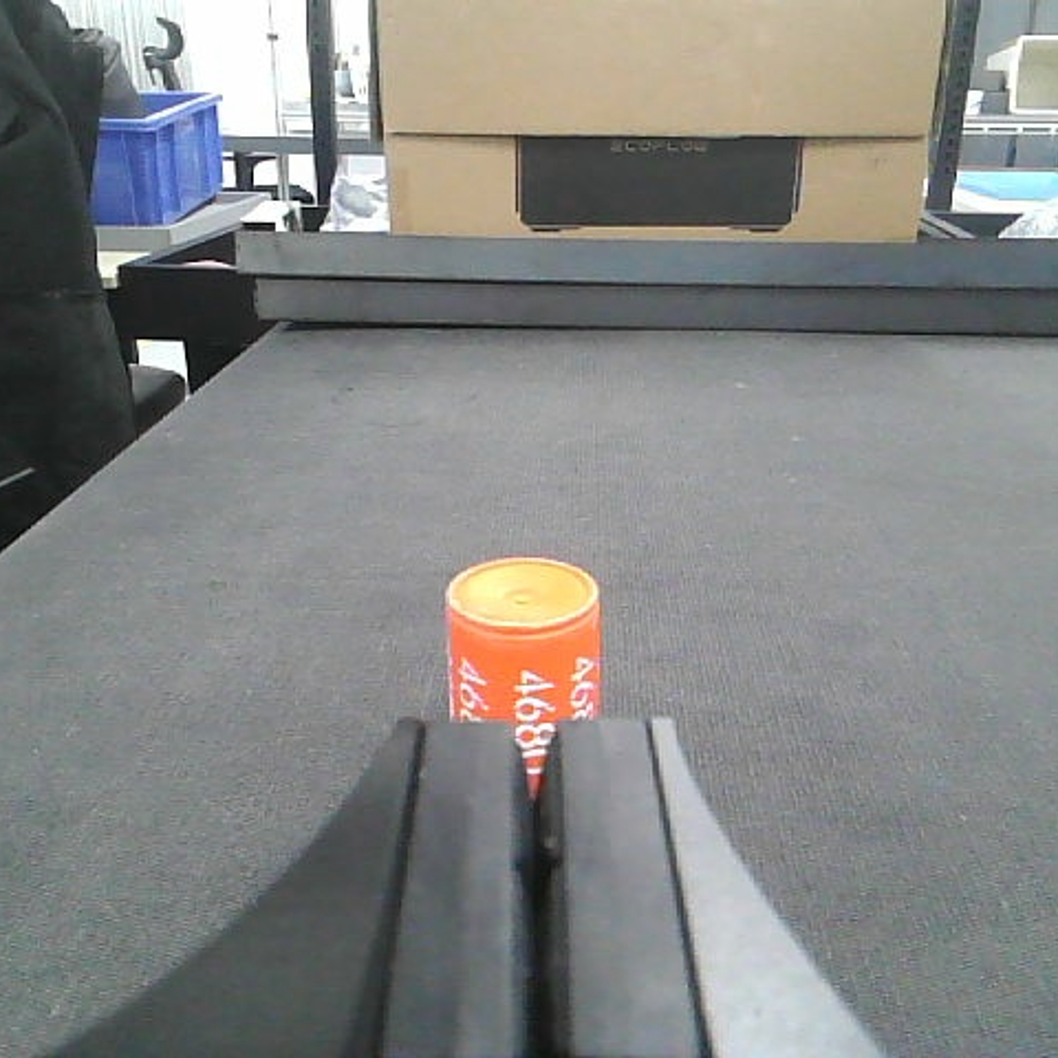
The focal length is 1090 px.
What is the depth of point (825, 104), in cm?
89.2
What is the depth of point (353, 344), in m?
0.907
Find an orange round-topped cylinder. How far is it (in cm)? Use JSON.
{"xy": [523, 616], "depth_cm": 30.6}
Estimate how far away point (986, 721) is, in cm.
40.3
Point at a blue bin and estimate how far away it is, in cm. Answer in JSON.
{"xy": [159, 159], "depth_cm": 149.0}
